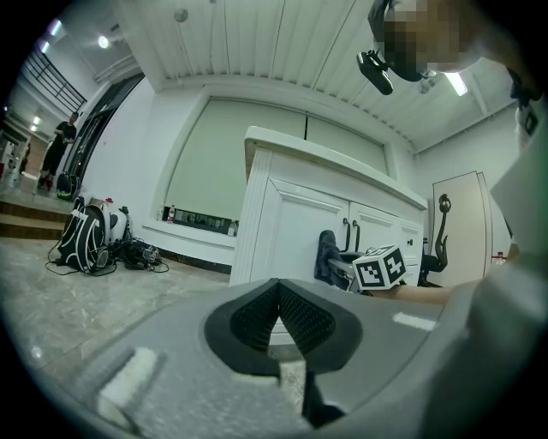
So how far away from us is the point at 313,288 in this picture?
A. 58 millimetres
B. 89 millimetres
B
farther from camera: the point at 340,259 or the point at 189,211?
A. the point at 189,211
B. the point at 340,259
A
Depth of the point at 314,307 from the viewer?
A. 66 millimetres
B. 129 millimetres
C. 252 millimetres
A
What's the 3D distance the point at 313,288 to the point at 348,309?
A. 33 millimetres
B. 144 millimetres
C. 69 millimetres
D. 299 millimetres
A
